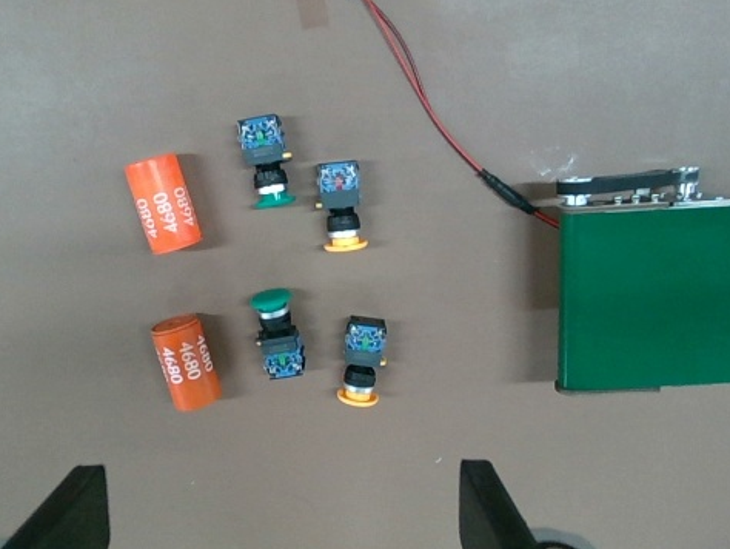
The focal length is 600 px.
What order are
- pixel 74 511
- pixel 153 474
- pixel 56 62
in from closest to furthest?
pixel 74 511, pixel 56 62, pixel 153 474

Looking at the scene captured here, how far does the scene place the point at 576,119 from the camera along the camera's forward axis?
52.4 centimetres

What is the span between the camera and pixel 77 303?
559mm

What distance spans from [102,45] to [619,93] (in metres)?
0.45

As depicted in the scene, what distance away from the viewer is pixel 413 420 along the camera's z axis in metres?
0.59

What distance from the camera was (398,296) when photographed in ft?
1.85

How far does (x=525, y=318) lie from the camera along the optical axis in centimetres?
56.9

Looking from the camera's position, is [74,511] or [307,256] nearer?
[74,511]

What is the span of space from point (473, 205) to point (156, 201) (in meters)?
0.28

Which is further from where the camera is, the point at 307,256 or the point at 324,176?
the point at 307,256

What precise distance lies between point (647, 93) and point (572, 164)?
0.09 metres

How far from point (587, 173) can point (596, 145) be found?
0.98 inches

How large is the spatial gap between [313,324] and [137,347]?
0.571ft

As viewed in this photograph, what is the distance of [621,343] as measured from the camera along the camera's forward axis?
0.50 metres

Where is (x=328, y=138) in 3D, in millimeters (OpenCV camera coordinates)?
(-33, -121, 526)

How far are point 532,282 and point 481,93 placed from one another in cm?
17.8

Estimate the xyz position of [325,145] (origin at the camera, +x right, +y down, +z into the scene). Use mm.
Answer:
(-35, -115, 528)

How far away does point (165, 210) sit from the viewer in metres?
0.50

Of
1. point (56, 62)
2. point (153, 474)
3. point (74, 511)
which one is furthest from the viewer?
point (153, 474)

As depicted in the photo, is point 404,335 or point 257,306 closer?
point 257,306

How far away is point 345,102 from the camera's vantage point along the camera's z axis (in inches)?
20.40

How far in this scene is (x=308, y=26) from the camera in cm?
50.2

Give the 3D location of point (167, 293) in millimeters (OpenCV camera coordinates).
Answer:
(-189, 18, 559)
